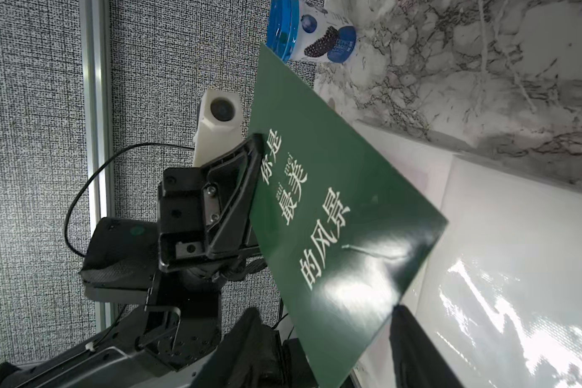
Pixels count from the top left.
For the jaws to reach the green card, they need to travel 0.7 cm right, 2.0 cm up and 2.5 cm forward.
